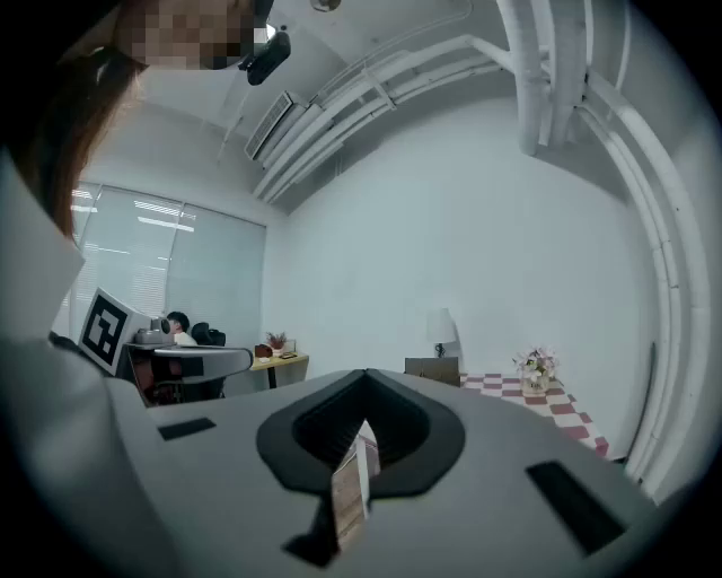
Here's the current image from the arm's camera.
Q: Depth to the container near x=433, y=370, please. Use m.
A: Roughly 0.667 metres.
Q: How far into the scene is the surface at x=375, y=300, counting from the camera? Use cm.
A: The surface at x=375, y=300 sits about 124.6 centimetres away.
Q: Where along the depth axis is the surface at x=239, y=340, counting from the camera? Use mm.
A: Close to 1650 millimetres.
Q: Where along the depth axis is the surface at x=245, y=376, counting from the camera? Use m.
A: That's 1.576 metres.
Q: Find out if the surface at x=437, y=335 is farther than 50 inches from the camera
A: no
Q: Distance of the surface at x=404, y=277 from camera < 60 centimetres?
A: no
